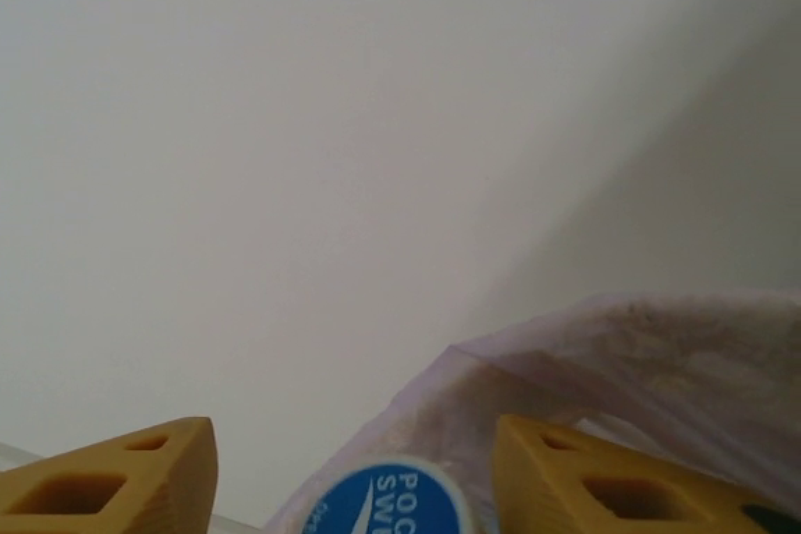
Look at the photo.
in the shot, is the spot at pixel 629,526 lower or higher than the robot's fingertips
The spot at pixel 629,526 is lower in the shot.
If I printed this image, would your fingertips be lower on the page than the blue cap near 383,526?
No.
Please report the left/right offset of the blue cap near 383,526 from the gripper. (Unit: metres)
About 0.004 m right, I think.
